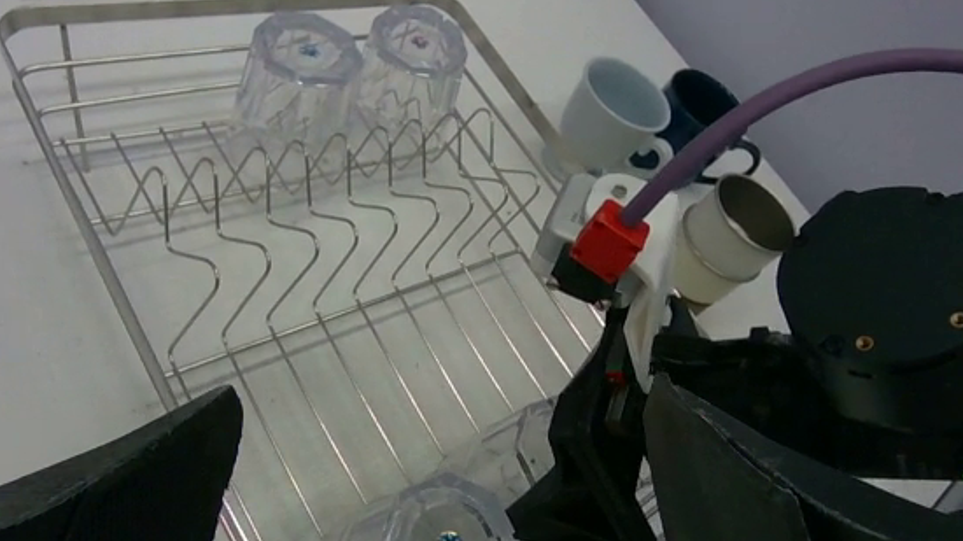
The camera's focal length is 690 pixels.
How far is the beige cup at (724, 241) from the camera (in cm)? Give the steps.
Actual size ~ 7.3 cm
Edge pixels: (691, 206), (756, 275)
Size in pixels = sqrt((756 - 691)**2 + (275 - 206)**2) = 95 px
Depth = focal length * actual size / size in pixels = 690 * 7.3 / 95 = 53.0 cm
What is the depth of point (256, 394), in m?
0.41
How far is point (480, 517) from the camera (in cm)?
31.2
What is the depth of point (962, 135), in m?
0.70
